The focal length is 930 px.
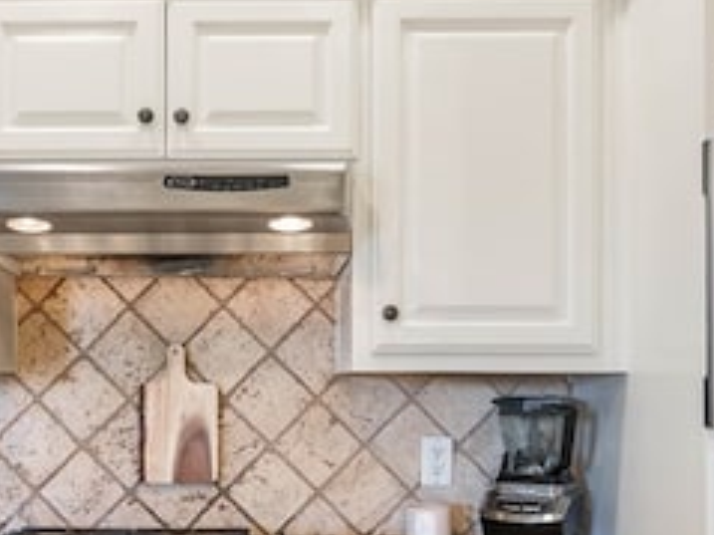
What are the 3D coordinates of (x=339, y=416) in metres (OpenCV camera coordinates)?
(-0.05, 0.37, 2.24)

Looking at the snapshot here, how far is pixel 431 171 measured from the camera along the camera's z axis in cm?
201

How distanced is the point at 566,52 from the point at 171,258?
0.95m

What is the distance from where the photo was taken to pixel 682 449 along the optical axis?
1752 mm

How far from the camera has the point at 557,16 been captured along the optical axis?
2.08 metres

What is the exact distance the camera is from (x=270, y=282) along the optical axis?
7.42 ft

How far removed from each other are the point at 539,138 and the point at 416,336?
18.7 inches

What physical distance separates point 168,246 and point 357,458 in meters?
0.69

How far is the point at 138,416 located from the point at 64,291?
0.36 m

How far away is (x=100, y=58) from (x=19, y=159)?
271 millimetres

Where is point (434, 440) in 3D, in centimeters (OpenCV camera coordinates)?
(18, 42, 225)

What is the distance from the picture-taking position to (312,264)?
220cm

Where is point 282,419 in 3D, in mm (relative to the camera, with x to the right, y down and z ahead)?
(-186, 372, 2226)

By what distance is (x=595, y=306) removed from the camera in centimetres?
202

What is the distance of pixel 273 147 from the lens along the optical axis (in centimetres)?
197

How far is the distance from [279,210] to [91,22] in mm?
584

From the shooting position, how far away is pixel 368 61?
2.02 metres

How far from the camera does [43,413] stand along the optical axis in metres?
2.15
